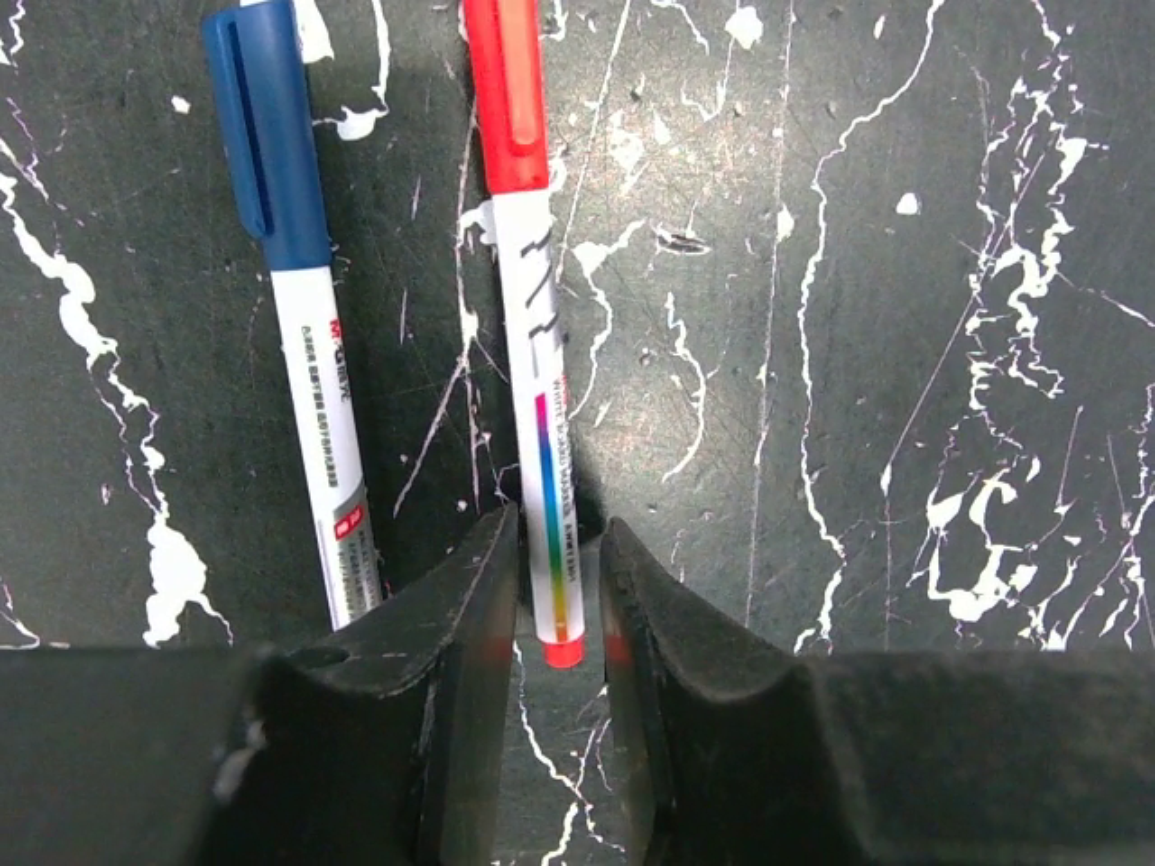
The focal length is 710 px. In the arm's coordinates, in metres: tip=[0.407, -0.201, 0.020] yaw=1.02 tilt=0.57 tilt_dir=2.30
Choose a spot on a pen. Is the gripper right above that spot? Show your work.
Pen: at (249, 40)
Spot straight below the gripper: (556, 527)
Offset right in the picture ≈ -0.048 m
Offset up in the picture ≈ 0.089 m
Picture right, in the arm's axes = (cos(yaw), sin(yaw)) = (cos(1.02), sin(1.02)) = (0.523, 0.852)
Picture up, in the arm's axes = (-sin(yaw), cos(yaw)) = (-0.852, 0.523)
Move = offset right × picture right + offset up × picture up = -0.048 × (0.523, 0.852) + 0.089 × (-0.852, 0.523) = (-0.101, 0.006) m
Goal = tip + move = (0.407, -0.201) + (-0.101, 0.006) = (0.306, -0.195) m
Length of the move = √((-0.101)² + 0.006²) = 0.101 m
Lined up (within 0.02 m)? 0.101 ≥ 0.02, so no
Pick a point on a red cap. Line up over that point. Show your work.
Red cap: at (508, 64)
Spot straight below the gripper: (556, 527)
Offset right in the picture ≈ -0.008 m
Offset up in the picture ≈ 0.086 m
Picture right, in the arm's axes = (cos(yaw), sin(yaw)) = (cos(1.02), sin(1.02)) = (0.523, 0.852)
Picture up, in the arm's axes = (-sin(yaw), cos(yaw)) = (-0.852, 0.523)
Move = offset right × picture right + offset up × picture up = -0.008 × (0.523, 0.852) + 0.086 × (-0.852, 0.523) = (-0.077, 0.038) m
Goal = tip + move = (0.407, -0.201) + (-0.077, 0.038) = (0.330, -0.163) m
Length of the move = √((-0.077)² + 0.038²) = 0.086 m
Already lined up (within 0.02 m)? 0.086 ≥ 0.02, so no
